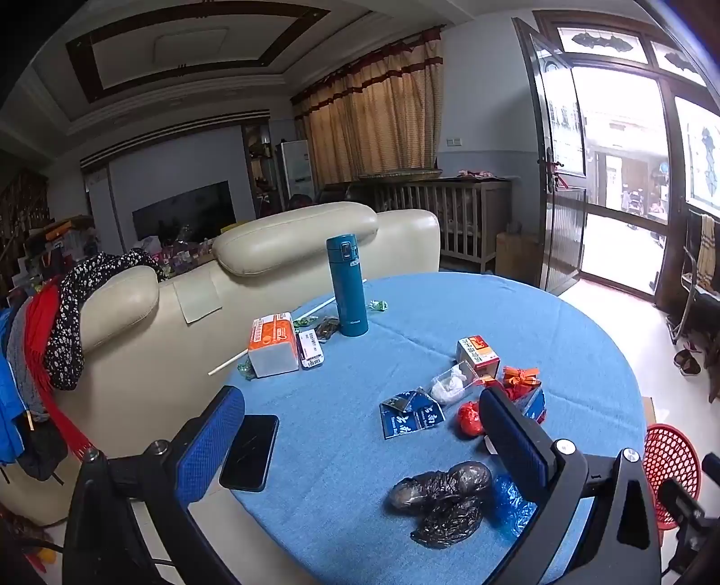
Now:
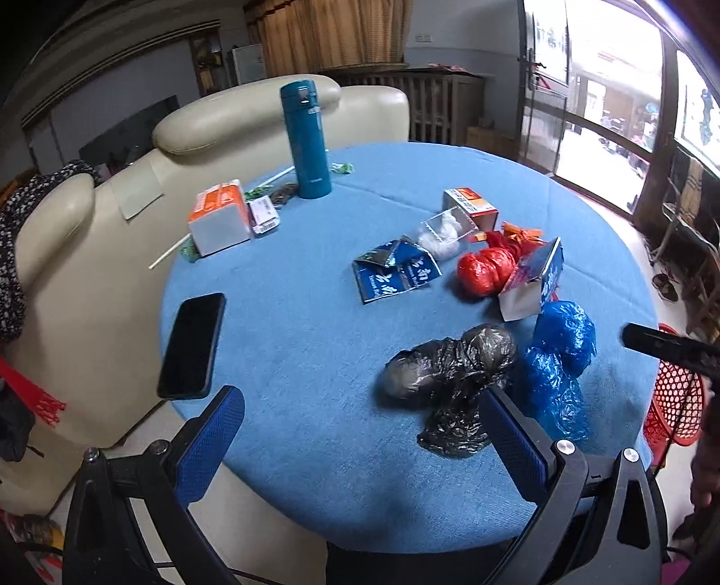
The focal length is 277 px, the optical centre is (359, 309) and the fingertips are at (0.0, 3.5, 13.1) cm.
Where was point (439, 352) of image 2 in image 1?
[430, 481]
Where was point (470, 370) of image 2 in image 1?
[449, 494]
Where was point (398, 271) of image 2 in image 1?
[413, 414]
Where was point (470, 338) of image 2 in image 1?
[452, 472]
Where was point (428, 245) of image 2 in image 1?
[438, 395]
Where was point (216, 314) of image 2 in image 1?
[271, 433]
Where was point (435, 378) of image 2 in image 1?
[423, 498]
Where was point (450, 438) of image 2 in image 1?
[432, 536]
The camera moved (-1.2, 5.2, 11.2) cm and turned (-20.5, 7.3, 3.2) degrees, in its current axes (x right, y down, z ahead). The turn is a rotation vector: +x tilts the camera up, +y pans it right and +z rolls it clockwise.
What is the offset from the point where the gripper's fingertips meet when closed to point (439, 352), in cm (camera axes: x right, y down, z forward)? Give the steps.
Same point in image 1: (430, 481)
Lens distortion: too large to triangulate
Depth ≈ 20.1 cm
Right of the camera ≈ 6.0 cm
Down from the camera ≈ 3.2 cm
From the fingertips = (right, down, depth) − fingertips = (6.0, 3.2, 20.1) − (0.0, 3.5, 13.1) = (6.0, -0.3, 7.0) cm
Between the fingers? no
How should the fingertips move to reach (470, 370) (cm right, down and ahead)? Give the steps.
Same point in image 1: (449, 494)
Lens distortion: too large to triangulate
Depth ≈ 19.0 cm
Right of the camera ≈ 8.2 cm
Down from the camera ≈ 4.5 cm
From the fingertips = (right, down, depth) − fingertips = (8.2, 4.5, 19.0) − (0.0, 3.5, 13.1) = (8.2, 1.0, 5.9) cm
Between the fingers? no
